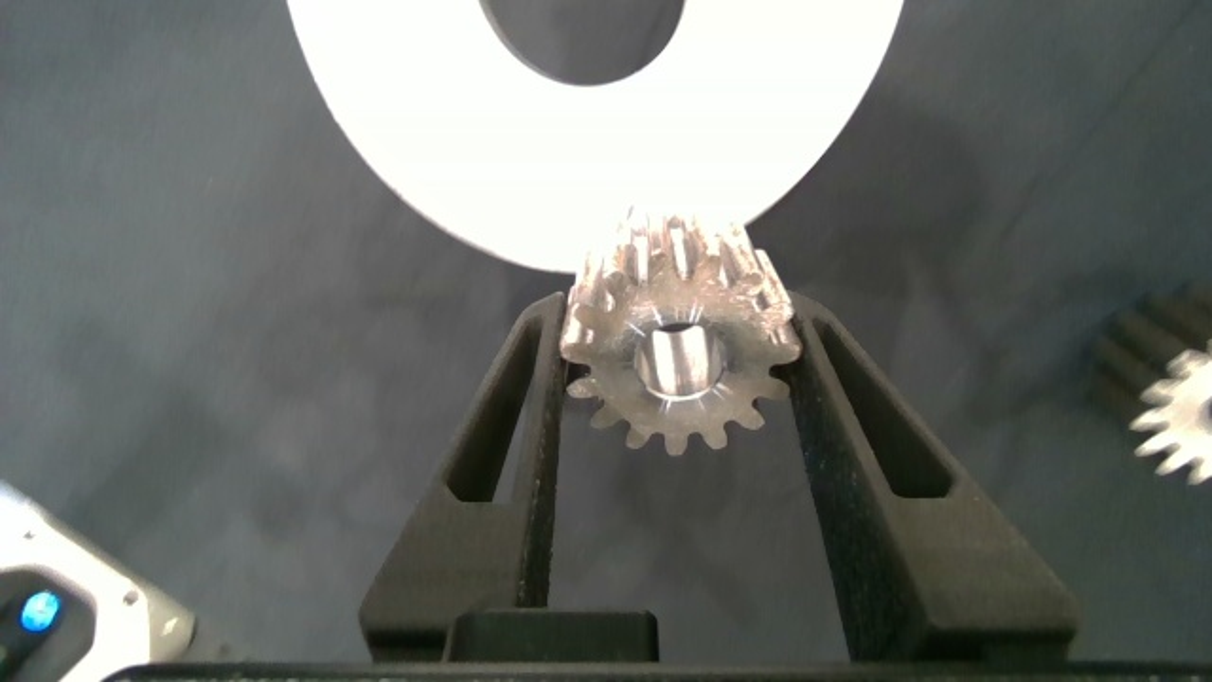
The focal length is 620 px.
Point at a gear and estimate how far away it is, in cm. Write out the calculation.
Location: (678, 332)
Opposite edges: (566, 318), (798, 355)
Apparent span = sqrt((798 - 566)^2 + (355 - 318)^2) = 235 px
Real span ≈ 4.0 cm
Distance from the camera = focal length * real span / apparent span = 620 * 4.0 / 235 = 10.6 cm
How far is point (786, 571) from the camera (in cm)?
20.9
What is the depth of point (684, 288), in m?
0.10
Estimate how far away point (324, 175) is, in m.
0.17
